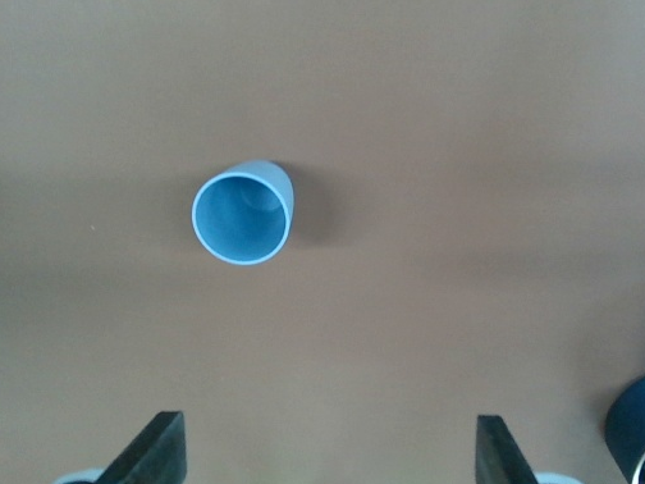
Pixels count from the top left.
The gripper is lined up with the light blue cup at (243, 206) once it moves 0.11 metres to the left and 0.06 metres up.
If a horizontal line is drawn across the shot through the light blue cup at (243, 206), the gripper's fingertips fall below it.
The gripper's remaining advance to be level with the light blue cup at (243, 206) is 0.34 metres.
